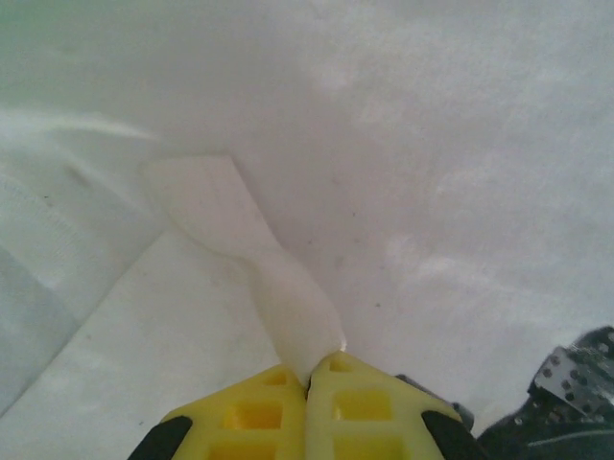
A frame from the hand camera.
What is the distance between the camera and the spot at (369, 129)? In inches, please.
Looks like 4.1 inches.
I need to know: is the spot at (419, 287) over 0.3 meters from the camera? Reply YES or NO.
NO
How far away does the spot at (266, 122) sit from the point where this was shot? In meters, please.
Depth: 0.103 meters.
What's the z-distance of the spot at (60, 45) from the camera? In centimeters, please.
The camera is 9.6 centimeters from the spot at (60, 45).
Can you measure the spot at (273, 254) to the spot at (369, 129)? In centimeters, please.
About 4.7 centimeters apart.
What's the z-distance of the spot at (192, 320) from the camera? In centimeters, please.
Depth: 12.5 centimeters.
